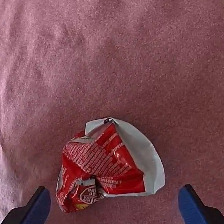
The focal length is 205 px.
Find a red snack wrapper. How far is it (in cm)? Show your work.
Location: (105, 171)
Edges: (95, 119), (113, 197)
Span in the image = √((113 - 95)² + (197 - 119)²) = 80 px
Real span ≈ 5.8 cm
Depth = focal length · real span / span in the image = 205 · 5.8 / 80 = 14.9 cm
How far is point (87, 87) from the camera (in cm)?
16.5
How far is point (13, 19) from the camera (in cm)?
20.1
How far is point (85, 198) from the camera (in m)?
0.138
